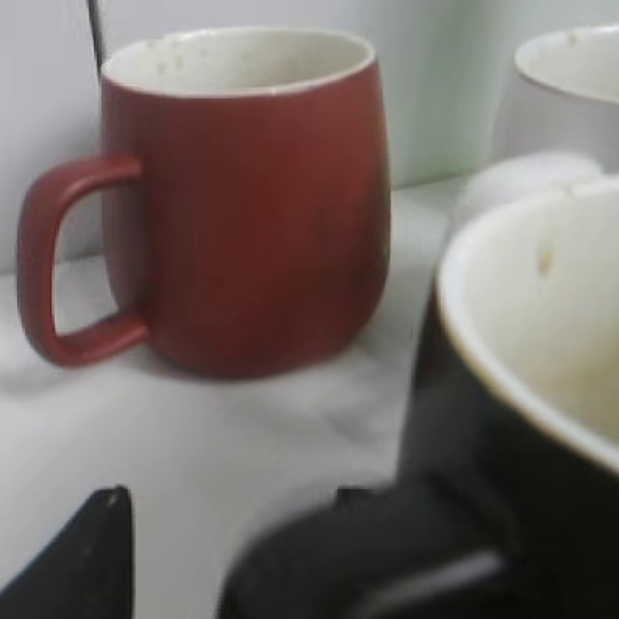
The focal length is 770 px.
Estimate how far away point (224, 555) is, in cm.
16.8
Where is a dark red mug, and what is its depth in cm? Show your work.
Location: (246, 222)
Edges: (25, 203), (388, 203)
Apparent size = 388 − 25 = 363 px
Actual size ≈ 10.1 cm
Depth = focal length × actual size / apparent size = 770 × 10.1 / 363 = 21.4 cm
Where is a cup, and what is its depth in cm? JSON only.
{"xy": [547, 508], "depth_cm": 7.4}
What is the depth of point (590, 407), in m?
0.126
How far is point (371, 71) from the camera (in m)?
0.204
